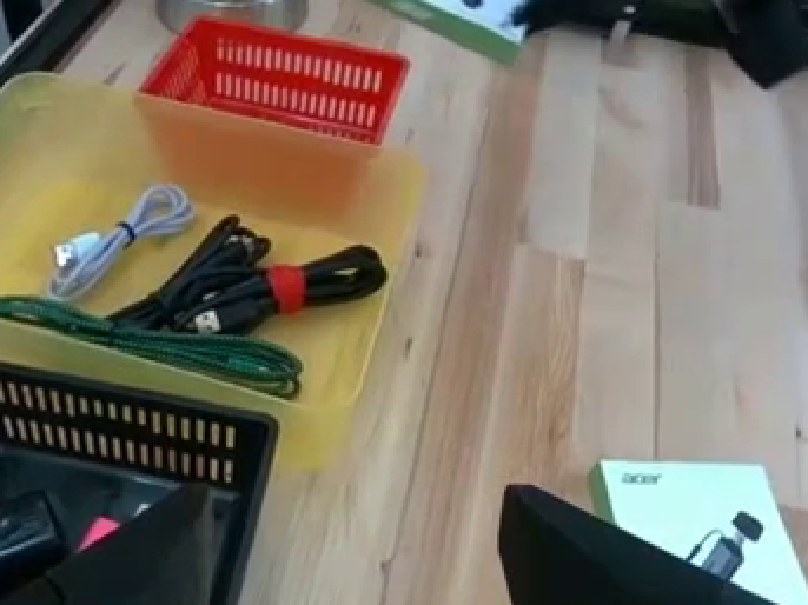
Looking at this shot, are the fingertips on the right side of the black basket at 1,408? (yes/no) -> Yes
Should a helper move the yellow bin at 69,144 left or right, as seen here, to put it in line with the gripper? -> Right
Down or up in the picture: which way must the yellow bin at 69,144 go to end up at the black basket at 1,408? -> Down
